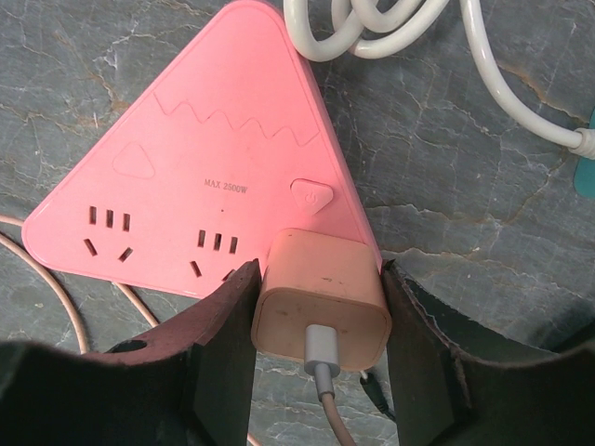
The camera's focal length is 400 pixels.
- the spot at pixel (x=310, y=92) distance to camera: 13.8 cm.
- the spot at pixel (x=262, y=347) distance to camera: 12.8 cm.
- the spot at pixel (x=257, y=24) distance to camera: 13.0 cm.
- the spot at pixel (x=393, y=321) distance to camera: 11.7 cm.
- the spot at pixel (x=310, y=70) distance to camera: 14.0 cm.
- the spot at pixel (x=268, y=35) distance to camera: 13.1 cm.
- distance the spot at pixel (x=310, y=70) to the spot at pixel (x=257, y=24): 2.2 cm.
